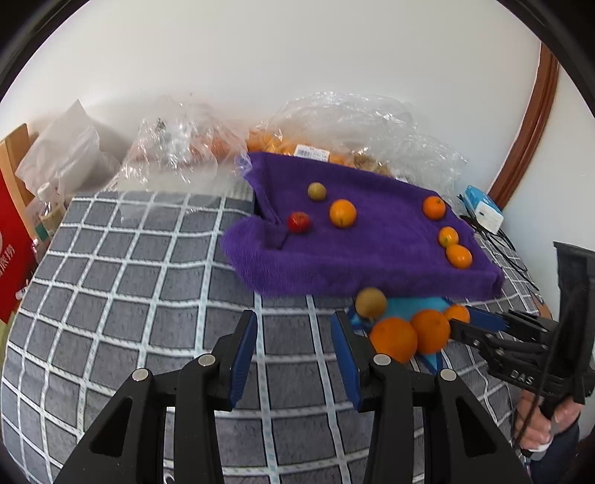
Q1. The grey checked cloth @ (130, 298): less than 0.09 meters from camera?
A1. No

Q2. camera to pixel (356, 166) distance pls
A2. About 0.383 meters

